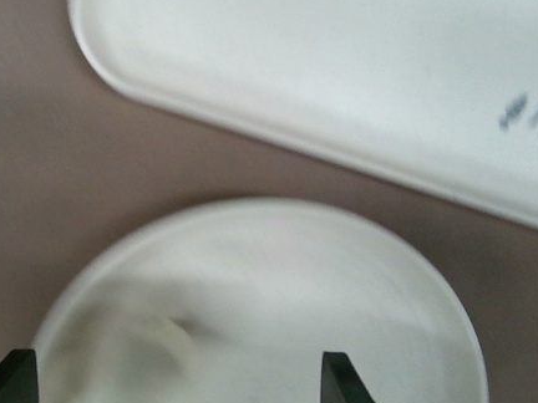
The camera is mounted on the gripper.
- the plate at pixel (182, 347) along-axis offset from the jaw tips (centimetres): 4
